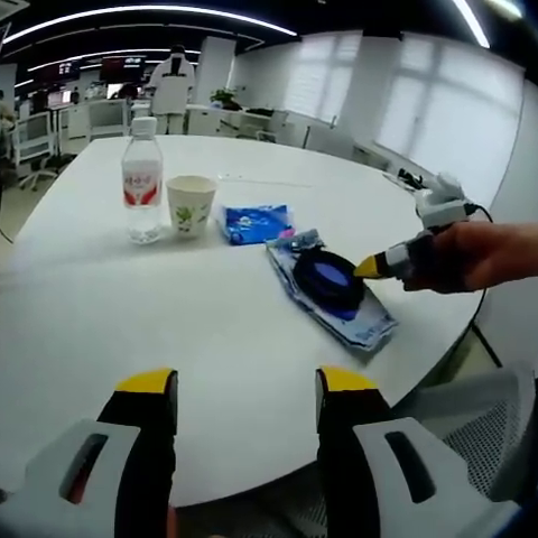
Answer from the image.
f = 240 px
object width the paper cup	6 cm
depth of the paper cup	30 cm
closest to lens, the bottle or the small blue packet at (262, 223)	the bottle
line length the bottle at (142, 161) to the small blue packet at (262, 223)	23 cm
